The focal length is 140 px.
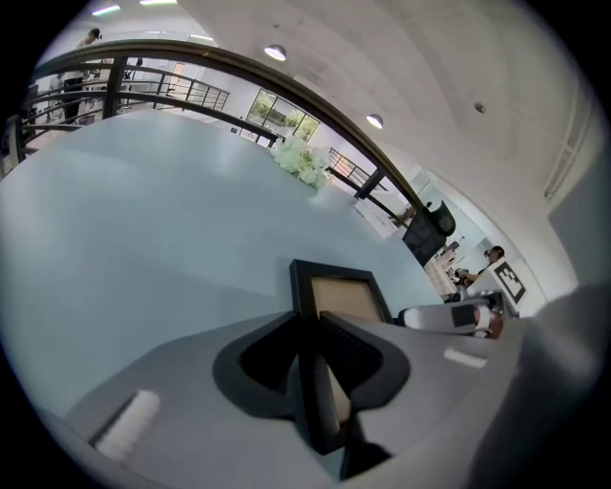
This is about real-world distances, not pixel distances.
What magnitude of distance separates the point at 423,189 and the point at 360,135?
5.422 meters

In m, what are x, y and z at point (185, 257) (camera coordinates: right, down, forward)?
(-0.091, 0.013, 0.089)

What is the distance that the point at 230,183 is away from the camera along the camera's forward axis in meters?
0.182

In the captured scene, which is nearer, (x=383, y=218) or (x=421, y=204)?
(x=383, y=218)

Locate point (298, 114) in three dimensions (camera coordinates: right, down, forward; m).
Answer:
(-0.323, -5.094, 4.654)

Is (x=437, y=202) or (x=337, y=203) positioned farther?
(x=437, y=202)

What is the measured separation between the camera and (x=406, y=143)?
3287mm

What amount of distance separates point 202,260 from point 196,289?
0.025m

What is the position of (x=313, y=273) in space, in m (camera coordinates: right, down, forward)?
(0.007, 0.033, 0.140)

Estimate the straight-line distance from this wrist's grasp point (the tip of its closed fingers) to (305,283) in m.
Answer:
0.025

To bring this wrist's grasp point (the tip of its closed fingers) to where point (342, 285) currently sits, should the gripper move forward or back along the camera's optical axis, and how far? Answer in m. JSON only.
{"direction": "forward", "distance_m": 0.032}

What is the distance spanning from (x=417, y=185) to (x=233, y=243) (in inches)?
229.80

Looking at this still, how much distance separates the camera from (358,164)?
4.949 meters

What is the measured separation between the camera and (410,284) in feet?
1.055

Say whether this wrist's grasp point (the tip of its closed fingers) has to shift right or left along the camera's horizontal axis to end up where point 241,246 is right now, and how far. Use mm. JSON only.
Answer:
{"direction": "left", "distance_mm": 69}

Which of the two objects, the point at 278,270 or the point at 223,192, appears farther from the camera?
the point at 223,192

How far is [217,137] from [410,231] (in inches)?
46.79

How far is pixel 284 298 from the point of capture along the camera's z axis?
116mm

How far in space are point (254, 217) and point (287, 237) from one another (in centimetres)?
4.7

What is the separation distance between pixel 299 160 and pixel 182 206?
0.973 feet

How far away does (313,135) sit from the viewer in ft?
16.690

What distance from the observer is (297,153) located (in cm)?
32.8

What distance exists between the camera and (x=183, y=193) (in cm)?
12.4

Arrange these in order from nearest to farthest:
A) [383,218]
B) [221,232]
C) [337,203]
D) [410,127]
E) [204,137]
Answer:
[221,232] → [204,137] → [337,203] → [383,218] → [410,127]

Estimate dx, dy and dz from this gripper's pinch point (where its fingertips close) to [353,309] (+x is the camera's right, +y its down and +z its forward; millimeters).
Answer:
(39, 15, 20)

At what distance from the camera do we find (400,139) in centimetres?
342.7

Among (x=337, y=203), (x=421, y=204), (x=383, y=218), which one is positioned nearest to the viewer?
(x=337, y=203)
